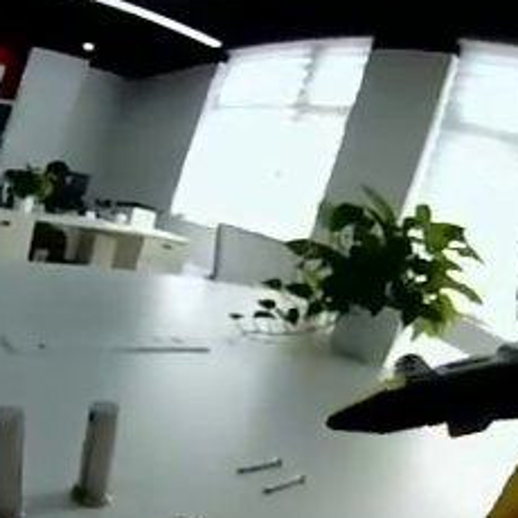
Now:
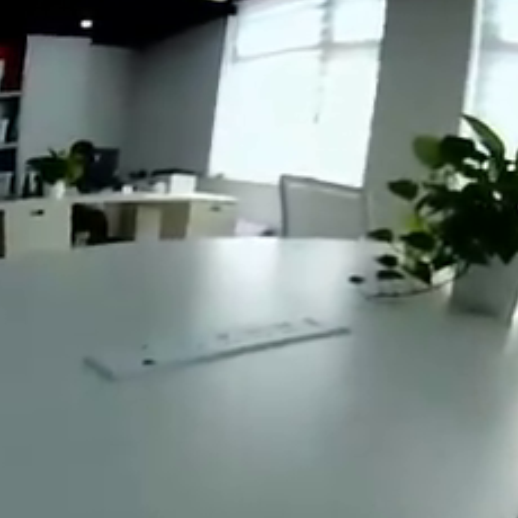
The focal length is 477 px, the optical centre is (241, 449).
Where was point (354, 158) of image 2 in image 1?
[305, 216]
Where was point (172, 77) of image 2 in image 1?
[155, 114]
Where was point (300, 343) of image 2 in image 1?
[161, 352]
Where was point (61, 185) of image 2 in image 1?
[30, 201]
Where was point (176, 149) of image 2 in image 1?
[144, 185]
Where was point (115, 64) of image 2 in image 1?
[107, 91]
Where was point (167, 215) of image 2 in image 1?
[122, 245]
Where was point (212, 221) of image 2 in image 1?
[162, 258]
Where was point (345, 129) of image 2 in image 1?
[301, 188]
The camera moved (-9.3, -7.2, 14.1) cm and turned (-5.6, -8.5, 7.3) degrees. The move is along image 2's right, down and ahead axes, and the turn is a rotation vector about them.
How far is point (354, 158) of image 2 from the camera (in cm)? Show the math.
In image 1: (305, 216)
Lens distortion: too large to triangulate
Depth ≈ 269.1 cm
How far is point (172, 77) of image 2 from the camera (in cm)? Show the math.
In image 1: (155, 114)
Lens distortion: too large to triangulate
Depth ≈ 370.4 cm
